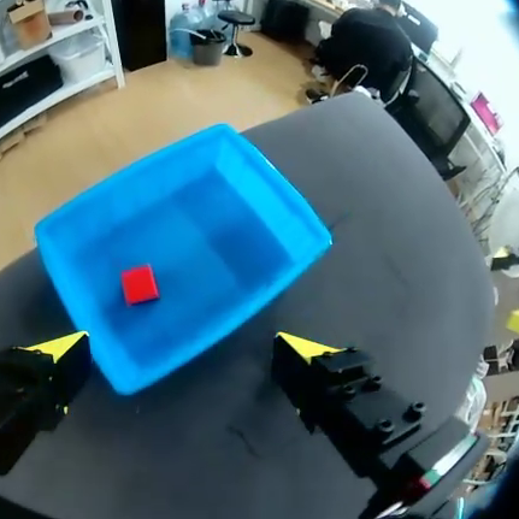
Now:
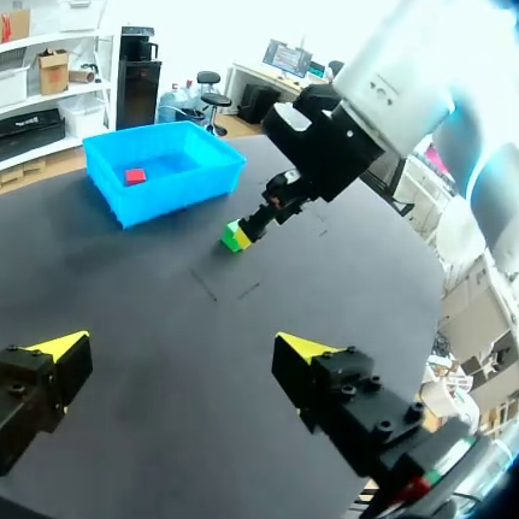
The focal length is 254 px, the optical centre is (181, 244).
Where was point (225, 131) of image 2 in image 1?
[250, 51]
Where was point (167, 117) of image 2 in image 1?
[182, 40]
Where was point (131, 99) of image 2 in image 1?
[135, 29]
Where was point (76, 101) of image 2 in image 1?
[68, 44]
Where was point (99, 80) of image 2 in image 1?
[90, 16]
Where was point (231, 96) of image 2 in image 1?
[253, 13]
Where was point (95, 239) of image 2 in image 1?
[104, 389]
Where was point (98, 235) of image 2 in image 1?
[106, 382]
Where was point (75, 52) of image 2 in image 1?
out of view
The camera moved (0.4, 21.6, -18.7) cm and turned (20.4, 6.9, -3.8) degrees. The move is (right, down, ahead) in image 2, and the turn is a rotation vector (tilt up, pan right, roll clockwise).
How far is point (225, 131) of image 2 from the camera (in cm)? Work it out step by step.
Match in image 1: (250, 51)
Lens distortion: too large to triangulate
Depth ≈ 236.7 cm
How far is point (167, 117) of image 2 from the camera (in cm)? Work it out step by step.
Match in image 1: (182, 40)
Lens distortion: too large to triangulate
Depth ≈ 203.3 cm
